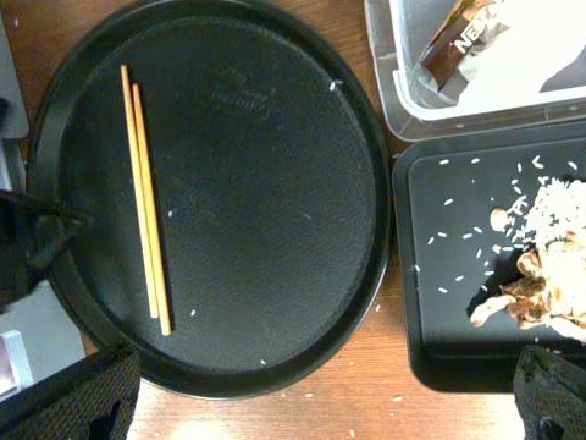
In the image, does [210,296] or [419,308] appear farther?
[210,296]

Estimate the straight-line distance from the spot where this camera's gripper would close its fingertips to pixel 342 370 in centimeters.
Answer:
28.1

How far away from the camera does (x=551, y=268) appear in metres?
0.278

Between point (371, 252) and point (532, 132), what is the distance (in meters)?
0.153

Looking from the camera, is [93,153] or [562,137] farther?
[93,153]

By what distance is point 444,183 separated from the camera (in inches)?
12.06

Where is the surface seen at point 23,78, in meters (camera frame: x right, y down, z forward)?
(-0.277, -0.146, 0.430)

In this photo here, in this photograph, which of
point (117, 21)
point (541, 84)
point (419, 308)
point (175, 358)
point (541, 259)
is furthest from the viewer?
point (175, 358)

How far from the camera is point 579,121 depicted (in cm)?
26.9

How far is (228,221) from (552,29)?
0.946ft

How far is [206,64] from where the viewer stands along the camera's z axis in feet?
1.176

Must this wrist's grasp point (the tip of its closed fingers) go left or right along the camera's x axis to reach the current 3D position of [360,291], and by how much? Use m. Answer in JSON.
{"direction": "right", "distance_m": 0.050}

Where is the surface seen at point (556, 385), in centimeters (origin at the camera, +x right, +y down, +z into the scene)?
(5.2, 3.3, 7.4)

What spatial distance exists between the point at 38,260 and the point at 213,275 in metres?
0.143

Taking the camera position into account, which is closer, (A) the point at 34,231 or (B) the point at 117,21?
(A) the point at 34,231

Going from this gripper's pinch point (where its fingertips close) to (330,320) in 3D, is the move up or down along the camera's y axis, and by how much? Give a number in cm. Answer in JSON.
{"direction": "down", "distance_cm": 5.4}

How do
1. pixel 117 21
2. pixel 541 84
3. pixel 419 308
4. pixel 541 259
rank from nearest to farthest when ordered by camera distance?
pixel 541 84
pixel 541 259
pixel 419 308
pixel 117 21

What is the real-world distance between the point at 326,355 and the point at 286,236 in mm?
107

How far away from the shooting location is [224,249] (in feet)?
1.229

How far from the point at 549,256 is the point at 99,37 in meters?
0.426

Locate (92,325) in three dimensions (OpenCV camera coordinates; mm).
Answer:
(-205, 109, 423)

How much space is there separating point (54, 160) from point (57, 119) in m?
0.042

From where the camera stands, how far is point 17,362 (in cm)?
39.2

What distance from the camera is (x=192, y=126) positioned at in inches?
14.58

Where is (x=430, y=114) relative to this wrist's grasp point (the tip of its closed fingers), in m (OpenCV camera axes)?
(0.068, -0.093, 0.117)

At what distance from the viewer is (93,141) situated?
0.408 meters

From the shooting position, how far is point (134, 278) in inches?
16.17
